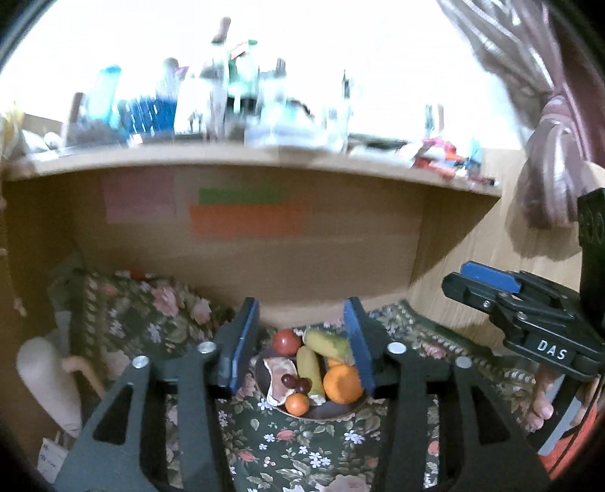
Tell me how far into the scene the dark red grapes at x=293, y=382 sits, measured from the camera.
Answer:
28.3 centimeters
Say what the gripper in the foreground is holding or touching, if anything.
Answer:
The gripper isn't holding anything.
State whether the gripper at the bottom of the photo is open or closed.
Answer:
The gripper is open.
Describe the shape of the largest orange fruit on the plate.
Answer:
Round, like a ball
